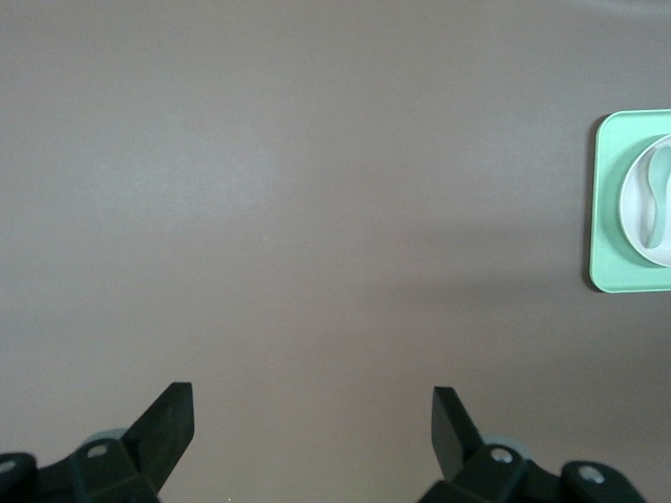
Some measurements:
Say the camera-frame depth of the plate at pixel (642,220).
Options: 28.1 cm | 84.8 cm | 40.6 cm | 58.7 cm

58.7 cm

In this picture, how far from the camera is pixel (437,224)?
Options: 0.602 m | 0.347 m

0.602 m

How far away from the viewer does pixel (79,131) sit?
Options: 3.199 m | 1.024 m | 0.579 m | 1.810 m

0.579 m

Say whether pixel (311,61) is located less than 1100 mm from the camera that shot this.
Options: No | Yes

Yes

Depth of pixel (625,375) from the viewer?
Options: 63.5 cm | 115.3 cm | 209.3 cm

63.5 cm

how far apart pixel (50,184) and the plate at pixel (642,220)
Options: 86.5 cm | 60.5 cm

86.5 cm

